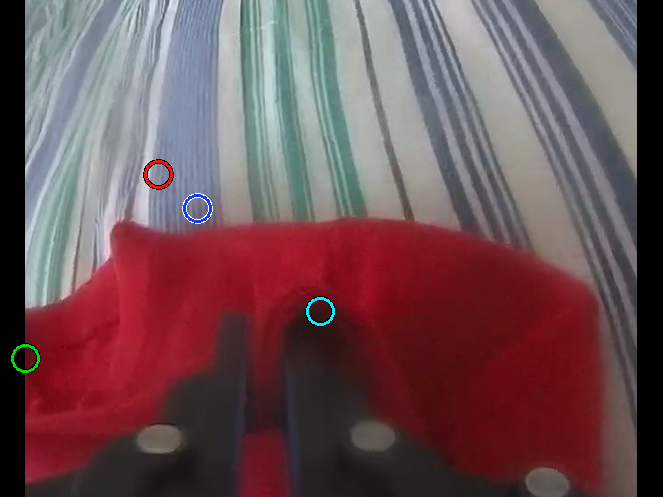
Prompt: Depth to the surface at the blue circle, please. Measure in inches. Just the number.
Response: 8.7

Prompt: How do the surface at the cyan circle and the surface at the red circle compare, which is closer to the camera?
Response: surface at the cyan circle

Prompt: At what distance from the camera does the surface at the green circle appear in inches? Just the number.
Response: 10.3

